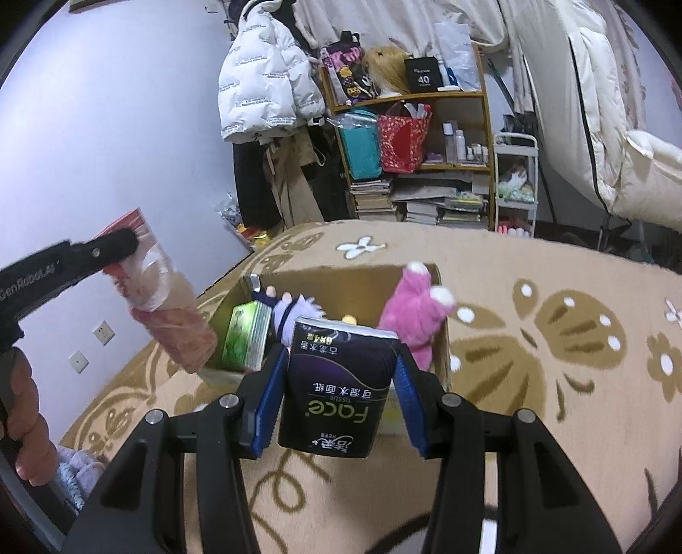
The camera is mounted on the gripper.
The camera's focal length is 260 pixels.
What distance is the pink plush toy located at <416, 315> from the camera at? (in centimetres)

It's about 20.6 cm away.

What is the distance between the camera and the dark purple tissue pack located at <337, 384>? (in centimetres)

I'd say 10.2 cm.

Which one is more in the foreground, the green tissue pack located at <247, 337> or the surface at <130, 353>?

The green tissue pack located at <247, 337> is the nearer one.

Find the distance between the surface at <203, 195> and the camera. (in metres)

Its depth is about 1.154 m.

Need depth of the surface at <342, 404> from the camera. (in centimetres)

I'd estimate 10.1 cm.

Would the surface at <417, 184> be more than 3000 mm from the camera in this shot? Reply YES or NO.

NO

